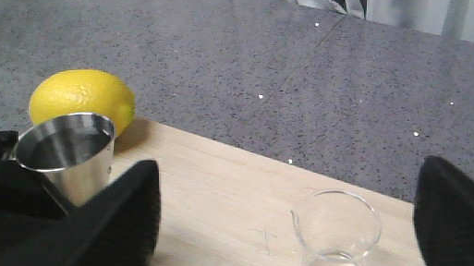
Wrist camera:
1. How far left or right should I steer the arm to line up with the lemon? Roughly is fine. Reply in plain English.
The side offset from the fingertips to the lemon works out to 0.15 m left.
2. Along the approach direction, how far is the lemon past the fingertips? Roughly is fine. Reply in plain English.
Moving straight along its axis, the tool tip reaches the level of the lemon after 0.23 m.
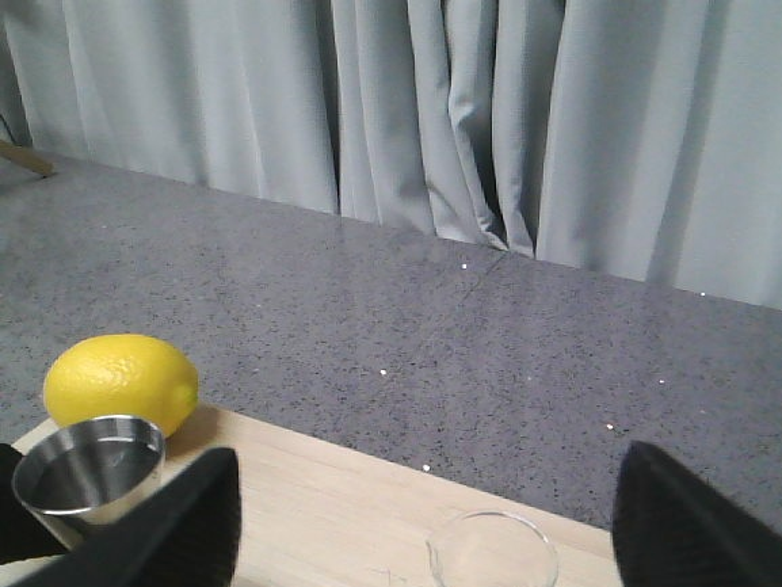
3. How far left or right should I steer the arm to line up with the lemon? Roughly is fine. Reply in plain English.
The side offset from the fingertips to the lemon works out to 0.16 m left.
4. Along the approach direction, how far is the lemon past the fingertips? Roughly is fine. Reply in plain English.
Moving straight along its axis, the tool tip reaches the level of the lemon after 0.22 m.
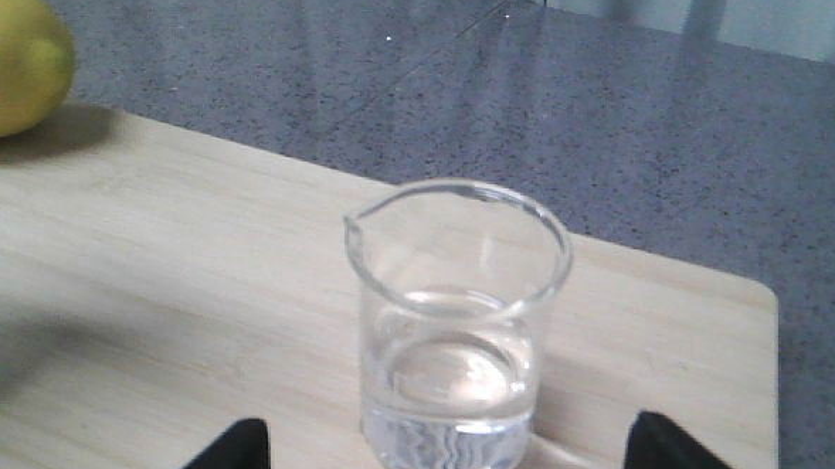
5. How far left or right should I steer the arm to line up with the lemon? Roughly is fine. Reply in plain English.
The side offset from the fingertips to the lemon works out to 0.15 m left.
6. Along the approach direction, how far is the lemon past the fingertips? Roughly is fine. Reply in plain English.
Moving straight along its axis, the tool tip reaches the level of the lemon after 0.17 m.
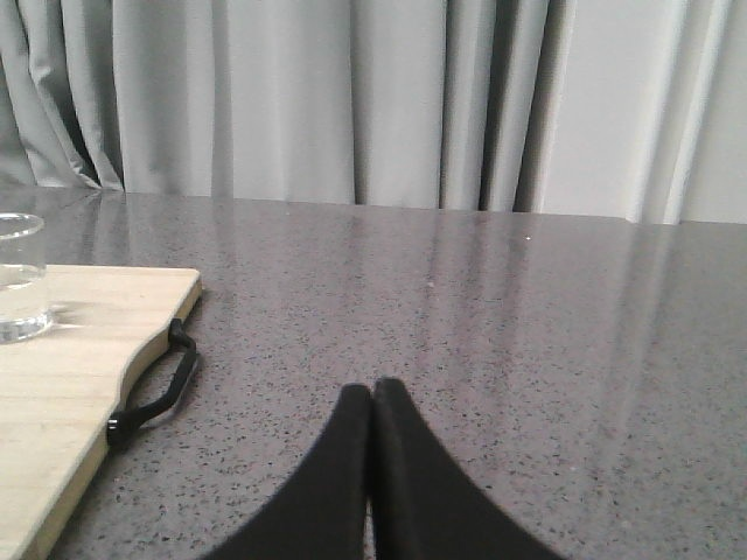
7. How far left or right should I steer the arm to line up with the black handle at [123, 425]? Roughly is fine. Reply in plain English.
The side offset from the fingertips to the black handle at [123, 425] works out to 0.11 m left.
8. Along the approach direction, how far is the black handle at [123, 425] past the fingertips? Roughly is fine. Reply in plain English.
Moving straight along its axis, the tool tip reaches the level of the black handle at [123, 425] after 0.12 m.
